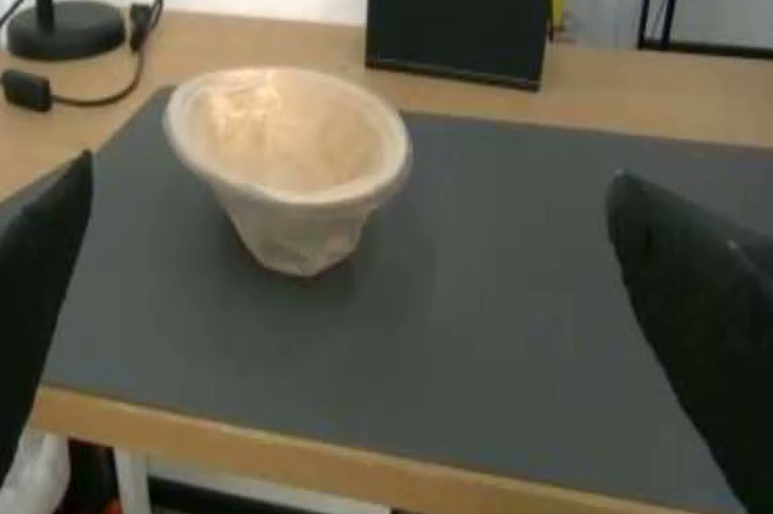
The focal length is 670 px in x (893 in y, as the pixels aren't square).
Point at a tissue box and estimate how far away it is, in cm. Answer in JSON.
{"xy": [442, 19], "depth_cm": 73.7}
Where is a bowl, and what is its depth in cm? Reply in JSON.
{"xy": [299, 150], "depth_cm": 52.5}
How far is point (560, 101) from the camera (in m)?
0.701
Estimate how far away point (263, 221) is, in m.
0.407
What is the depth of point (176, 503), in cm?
135.4
